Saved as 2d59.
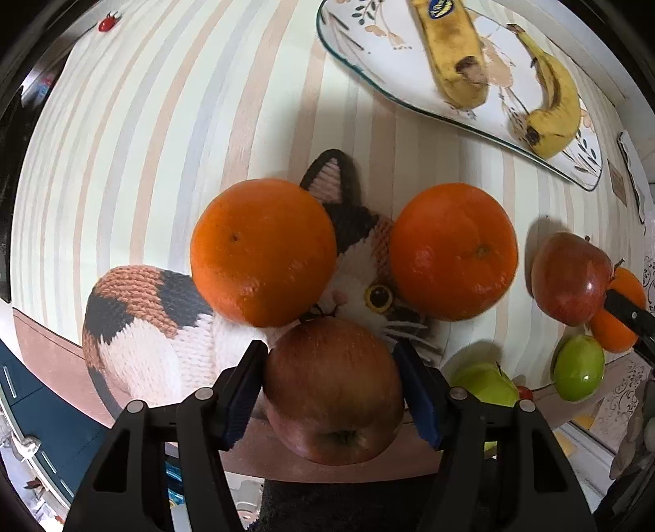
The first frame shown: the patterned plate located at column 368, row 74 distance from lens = 9.9 cm
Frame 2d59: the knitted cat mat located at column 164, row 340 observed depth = 12.9 cm
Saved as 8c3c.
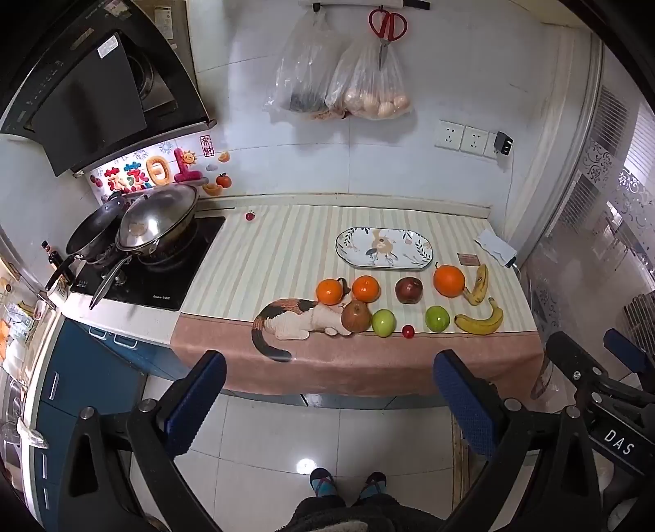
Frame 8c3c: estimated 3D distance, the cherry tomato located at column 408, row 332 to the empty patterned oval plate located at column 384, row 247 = 27.5 cm
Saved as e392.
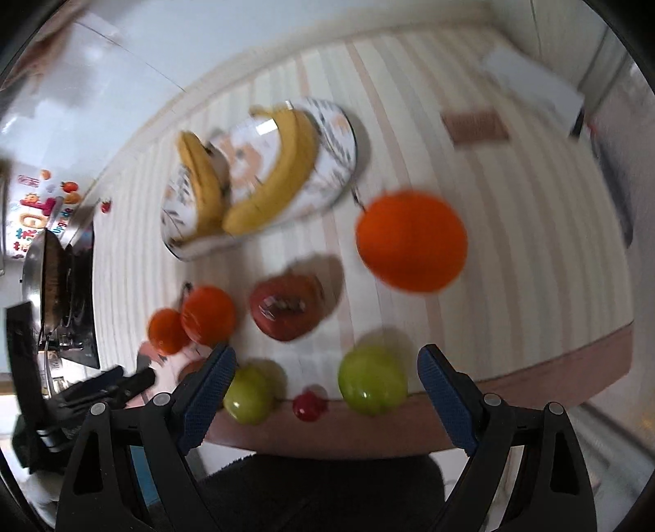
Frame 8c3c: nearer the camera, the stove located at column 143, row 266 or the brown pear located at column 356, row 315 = the brown pear
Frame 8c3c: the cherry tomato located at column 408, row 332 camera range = 52.4 cm
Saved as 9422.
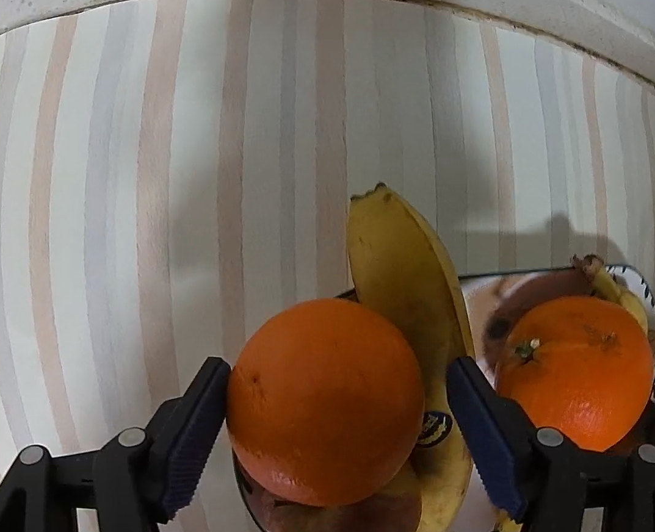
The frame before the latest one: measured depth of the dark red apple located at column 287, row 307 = 19.0 cm
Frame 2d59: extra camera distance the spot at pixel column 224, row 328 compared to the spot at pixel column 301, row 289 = 4.1 cm
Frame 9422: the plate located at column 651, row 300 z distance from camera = 17.4 cm
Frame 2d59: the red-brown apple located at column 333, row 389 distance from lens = 8.4 cm
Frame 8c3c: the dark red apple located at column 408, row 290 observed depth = 55.3 cm
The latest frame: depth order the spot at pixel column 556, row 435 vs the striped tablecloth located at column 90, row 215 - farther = the striped tablecloth located at column 90, row 215
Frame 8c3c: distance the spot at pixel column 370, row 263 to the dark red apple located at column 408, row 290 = 14.8 cm
